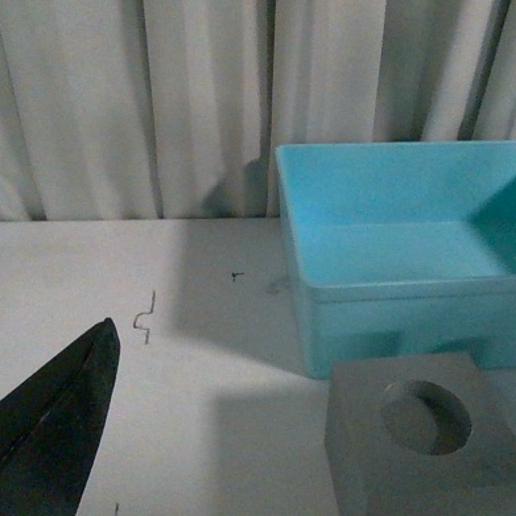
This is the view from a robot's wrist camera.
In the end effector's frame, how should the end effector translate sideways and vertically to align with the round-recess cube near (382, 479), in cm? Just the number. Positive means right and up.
[4.5, -17.7]
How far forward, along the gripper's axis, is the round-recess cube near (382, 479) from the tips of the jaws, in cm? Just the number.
8.4
